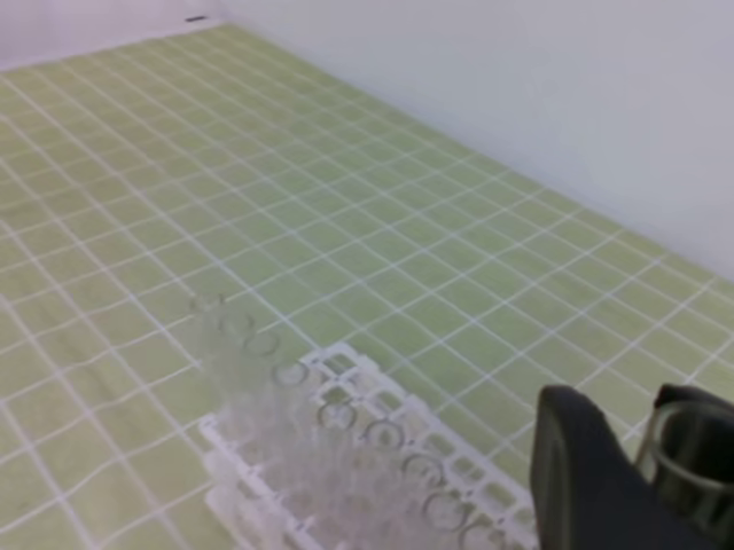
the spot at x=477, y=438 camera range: 470 millimetres.
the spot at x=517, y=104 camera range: 757 millimetres.
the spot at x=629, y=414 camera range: 501 millimetres.
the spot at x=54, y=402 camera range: 467 millimetres.
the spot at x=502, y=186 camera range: 756 millimetres.
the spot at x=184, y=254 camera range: 609 millimetres.
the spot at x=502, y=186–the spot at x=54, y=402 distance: 498 millimetres.
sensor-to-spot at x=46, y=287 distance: 561 millimetres.
